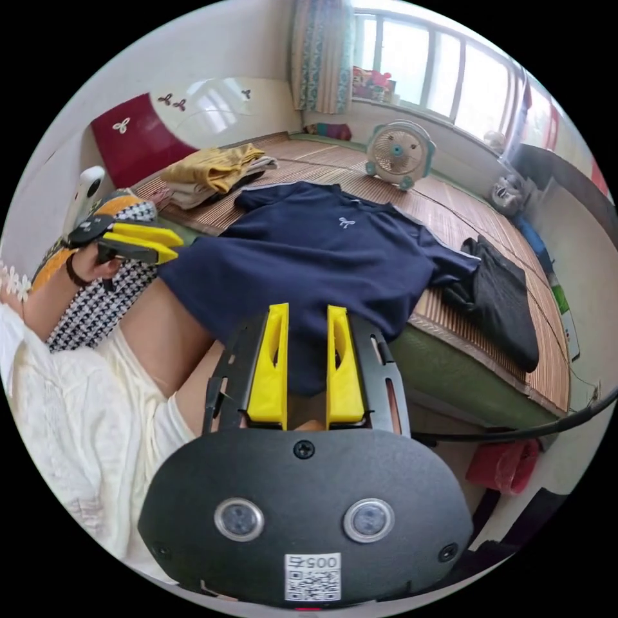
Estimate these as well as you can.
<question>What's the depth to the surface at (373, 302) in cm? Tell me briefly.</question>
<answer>Somewhere near 31.1 cm.</answer>
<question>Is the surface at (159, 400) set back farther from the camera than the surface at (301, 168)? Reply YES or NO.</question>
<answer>NO</answer>
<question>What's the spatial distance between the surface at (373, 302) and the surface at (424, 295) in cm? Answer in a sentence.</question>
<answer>I get 15.3 cm.</answer>
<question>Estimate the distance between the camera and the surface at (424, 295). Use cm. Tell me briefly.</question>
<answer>Close to 35.8 cm.</answer>
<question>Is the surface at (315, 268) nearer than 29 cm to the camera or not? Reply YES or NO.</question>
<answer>NO</answer>
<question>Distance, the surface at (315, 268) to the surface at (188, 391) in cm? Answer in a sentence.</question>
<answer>My estimate is 32.8 cm.</answer>
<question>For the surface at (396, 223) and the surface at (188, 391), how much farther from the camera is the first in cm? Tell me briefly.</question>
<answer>by 24.7 cm</answer>
